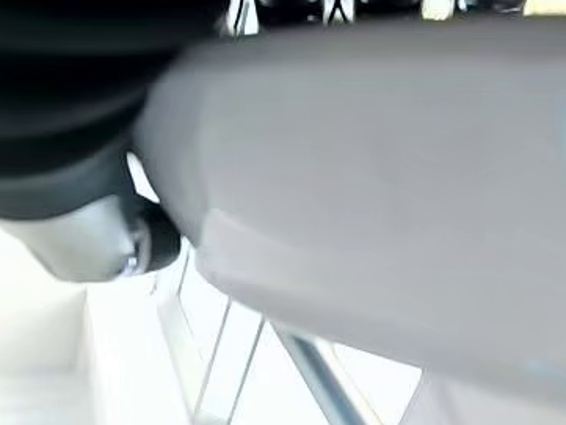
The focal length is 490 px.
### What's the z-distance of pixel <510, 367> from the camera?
71 mm

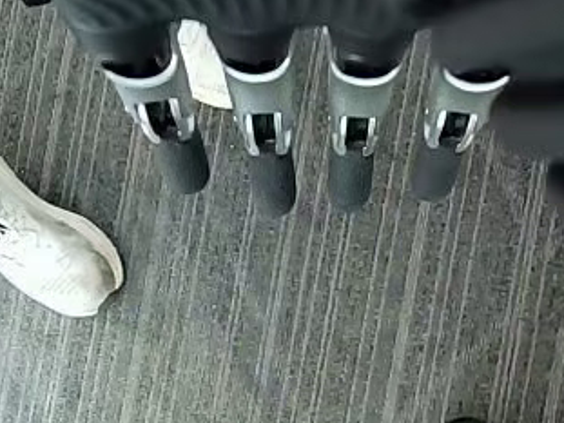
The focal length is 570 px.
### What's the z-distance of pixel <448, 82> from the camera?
133 mm

